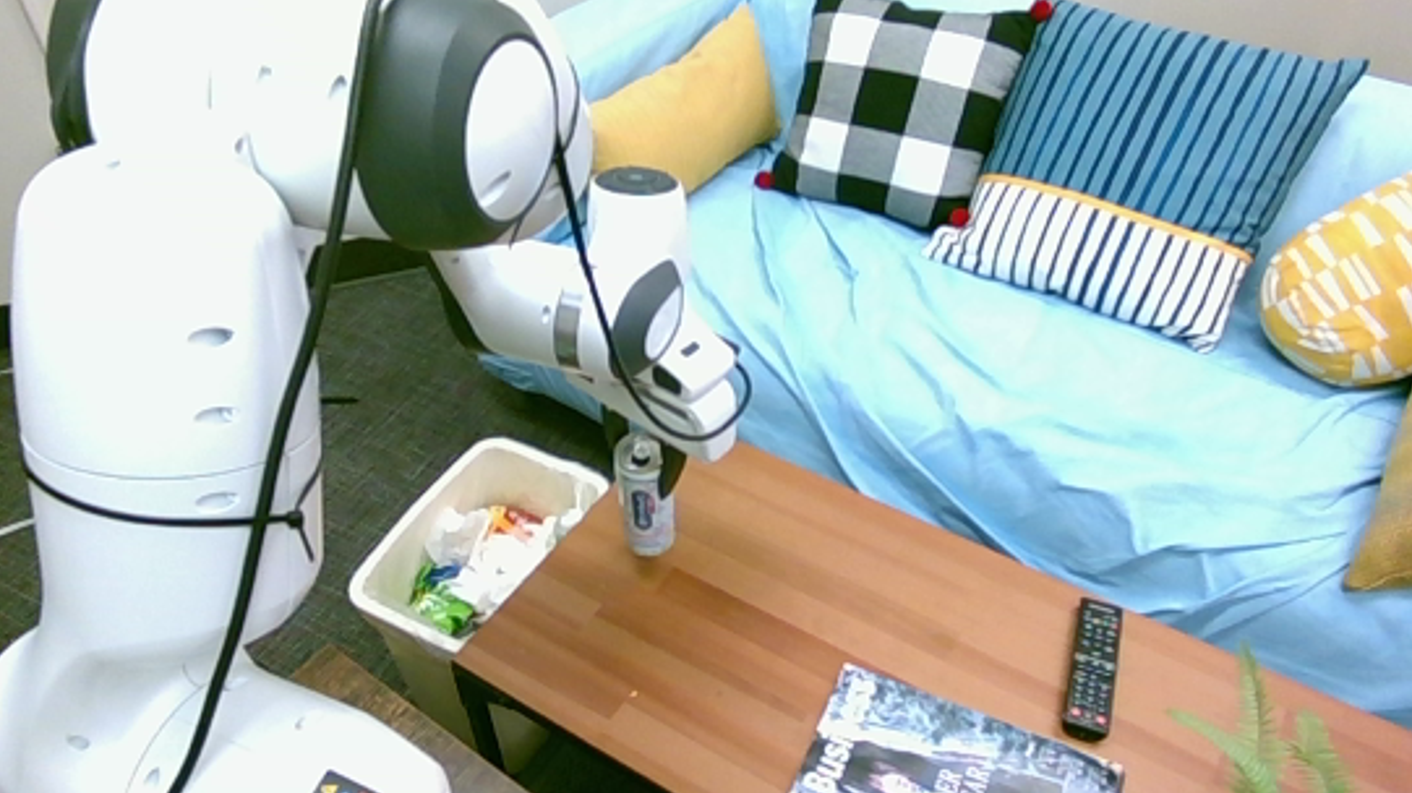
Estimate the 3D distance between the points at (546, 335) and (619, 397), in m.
0.204
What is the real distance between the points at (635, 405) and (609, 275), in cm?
21.5
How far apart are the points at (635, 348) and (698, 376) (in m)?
0.114
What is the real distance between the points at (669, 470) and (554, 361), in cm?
23.5
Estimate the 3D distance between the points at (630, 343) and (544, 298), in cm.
7.4
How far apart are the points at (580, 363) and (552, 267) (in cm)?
7.6
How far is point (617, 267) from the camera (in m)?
0.786
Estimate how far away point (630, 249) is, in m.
0.794
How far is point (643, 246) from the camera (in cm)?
80.0
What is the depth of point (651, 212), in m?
0.807
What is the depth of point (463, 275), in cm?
75.7
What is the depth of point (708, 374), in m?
0.895
